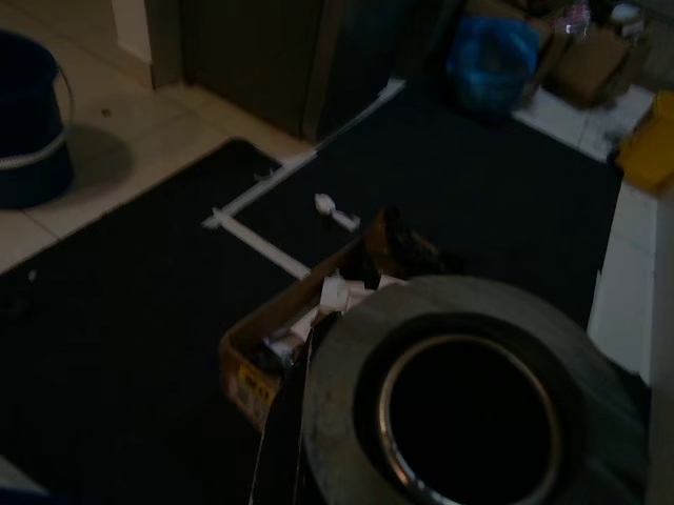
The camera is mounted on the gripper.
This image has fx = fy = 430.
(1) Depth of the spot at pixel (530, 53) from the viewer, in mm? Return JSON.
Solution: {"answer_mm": 1338}
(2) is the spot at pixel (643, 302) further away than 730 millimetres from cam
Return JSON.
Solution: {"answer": true}
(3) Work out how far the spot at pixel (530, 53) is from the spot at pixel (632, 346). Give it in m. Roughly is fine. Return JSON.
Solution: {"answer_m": 0.93}
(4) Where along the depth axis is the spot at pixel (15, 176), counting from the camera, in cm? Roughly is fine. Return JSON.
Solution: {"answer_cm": 78}
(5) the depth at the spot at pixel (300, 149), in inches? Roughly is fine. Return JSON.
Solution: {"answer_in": 45}
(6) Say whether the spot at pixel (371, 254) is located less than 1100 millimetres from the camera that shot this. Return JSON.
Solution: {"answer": true}
